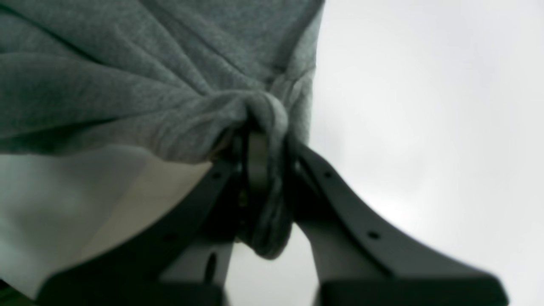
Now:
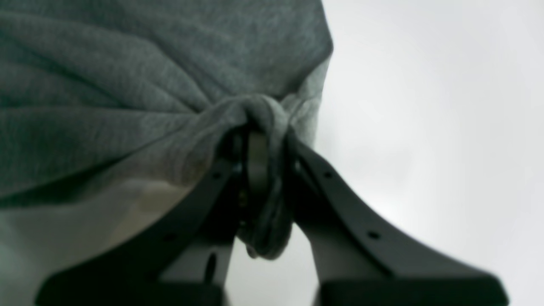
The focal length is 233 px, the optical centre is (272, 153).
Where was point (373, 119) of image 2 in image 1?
[378, 94]
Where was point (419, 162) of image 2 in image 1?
[426, 141]
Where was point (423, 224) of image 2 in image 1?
[428, 205]
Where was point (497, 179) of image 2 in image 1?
[510, 160]
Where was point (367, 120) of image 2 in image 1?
[372, 95]
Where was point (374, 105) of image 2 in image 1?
[379, 79]
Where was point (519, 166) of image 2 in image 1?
[534, 146]
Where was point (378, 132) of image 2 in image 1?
[383, 108]
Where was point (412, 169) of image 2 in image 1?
[419, 148]
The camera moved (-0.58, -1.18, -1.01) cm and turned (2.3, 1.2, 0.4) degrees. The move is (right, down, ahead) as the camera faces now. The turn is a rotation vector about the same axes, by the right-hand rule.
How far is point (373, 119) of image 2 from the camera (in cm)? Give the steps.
In image 1: (378, 94)
Lens distortion: small
Without the rotation = (378, 94) rotated by (-2.3, -1.2, -0.4) degrees = (371, 104)
Parallax in y = 104 − 119 = -15 px
Pixels from centre = 104 − 153 = -49 px
Depth = (focal length × move down − pixels from centre × move ahead) / parallax = (233 × (-1.18) − (-49) × (-1.01)) / (-15) = (-274.94 − 49.49) / (-15) = -324.43 / (-15) = 21.6 cm
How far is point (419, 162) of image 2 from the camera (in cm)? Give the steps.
In image 1: (426, 141)
Lens distortion: small
Without the rotation = (426, 141) rotated by (-2.3, -1.2, -0.4) degrees = (419, 149)
Parallax in y = 149 − 162 = -13 px
Pixels from centre = 149 − 153 = -4 px
Depth = (focal length × move down − pixels from centre × move ahead) / parallax = (233 × (-1.18) − (-4) × (-1.01)) / (-13) = (-274.94 − 4.04) / (-13) = -278.98 / (-13) = 21.5 cm
